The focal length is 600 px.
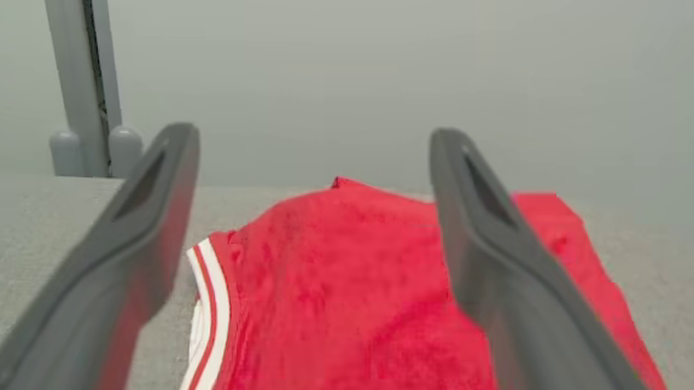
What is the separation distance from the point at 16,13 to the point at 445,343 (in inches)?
24.82

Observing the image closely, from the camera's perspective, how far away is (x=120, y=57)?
0.697 metres

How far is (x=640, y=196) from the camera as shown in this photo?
0.803 meters

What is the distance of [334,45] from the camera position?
0.686 metres

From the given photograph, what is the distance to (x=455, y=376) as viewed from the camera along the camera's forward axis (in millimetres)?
258

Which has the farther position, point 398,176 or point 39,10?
point 398,176

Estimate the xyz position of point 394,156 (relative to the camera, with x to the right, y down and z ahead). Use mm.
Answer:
(60, -51, 776)

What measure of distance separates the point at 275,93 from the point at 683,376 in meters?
0.515

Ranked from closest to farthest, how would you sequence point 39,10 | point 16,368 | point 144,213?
point 16,368 < point 144,213 < point 39,10

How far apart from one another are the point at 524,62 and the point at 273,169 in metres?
0.344

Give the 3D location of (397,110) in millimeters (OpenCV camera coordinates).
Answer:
(62, -106, 736)

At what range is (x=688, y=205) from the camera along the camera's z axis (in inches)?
31.90

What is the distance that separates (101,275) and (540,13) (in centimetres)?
67.2

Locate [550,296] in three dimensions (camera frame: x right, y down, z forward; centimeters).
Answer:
(2.6, 1.3, 8.1)

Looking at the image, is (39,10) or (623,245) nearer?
(623,245)

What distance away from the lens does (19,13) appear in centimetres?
64.8

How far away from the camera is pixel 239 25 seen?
0.672m

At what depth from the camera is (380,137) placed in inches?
29.91

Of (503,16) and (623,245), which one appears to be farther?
(503,16)

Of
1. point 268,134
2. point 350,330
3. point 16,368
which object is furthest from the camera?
point 268,134

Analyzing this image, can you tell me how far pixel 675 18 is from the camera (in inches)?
26.11

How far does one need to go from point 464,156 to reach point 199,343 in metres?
0.236

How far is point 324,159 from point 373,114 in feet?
0.307
